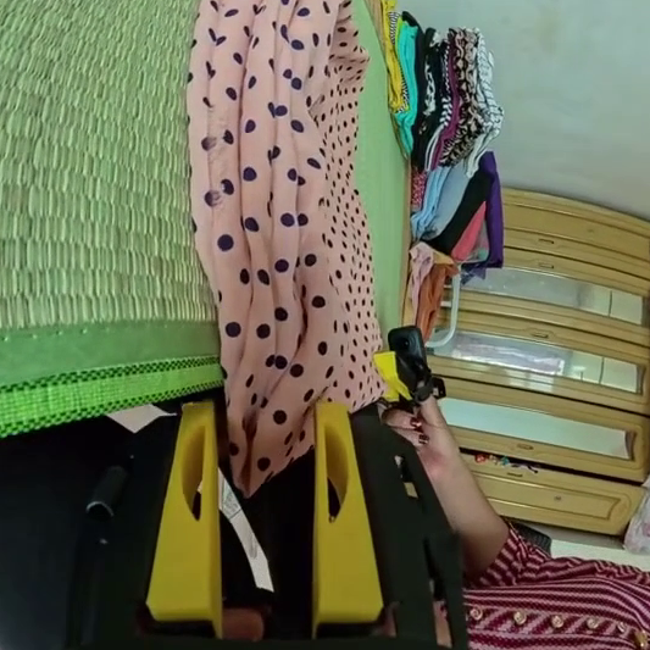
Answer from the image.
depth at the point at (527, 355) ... 1.8 meters
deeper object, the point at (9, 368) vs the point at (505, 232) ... the point at (505, 232)
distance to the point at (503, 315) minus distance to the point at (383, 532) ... 1.8 meters
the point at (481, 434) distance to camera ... 1.8 meters
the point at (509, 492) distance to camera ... 1.7 meters
